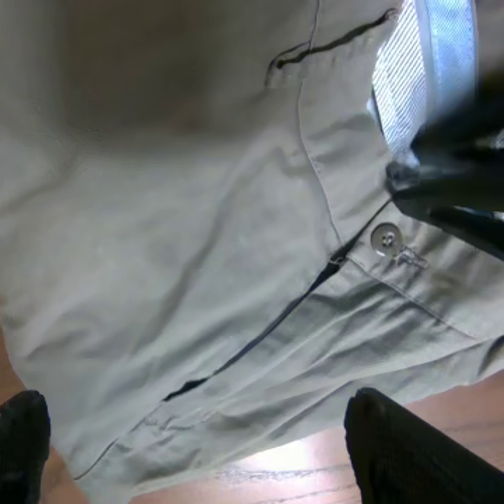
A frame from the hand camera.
(1) Check whether the cloth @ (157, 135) sits less than 6.7 inches away from the jaw tips.
Solution: Yes.
